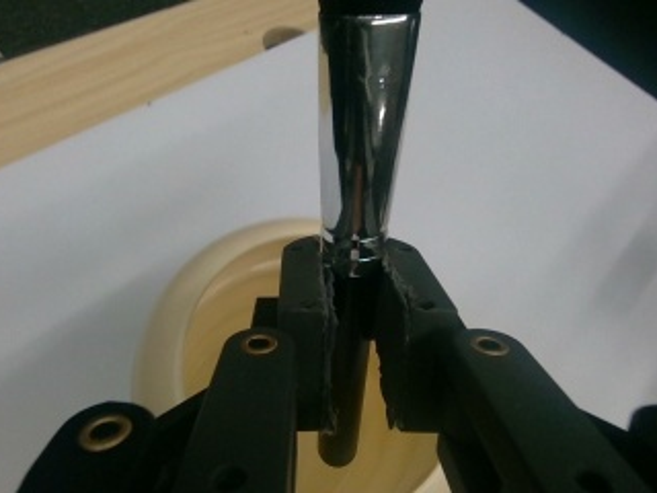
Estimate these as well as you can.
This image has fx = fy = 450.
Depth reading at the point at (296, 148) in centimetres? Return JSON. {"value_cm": 29.0}
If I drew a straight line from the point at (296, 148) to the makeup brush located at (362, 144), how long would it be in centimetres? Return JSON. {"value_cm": 21.8}
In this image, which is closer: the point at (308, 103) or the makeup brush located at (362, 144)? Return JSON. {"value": "makeup brush located at (362, 144)"}
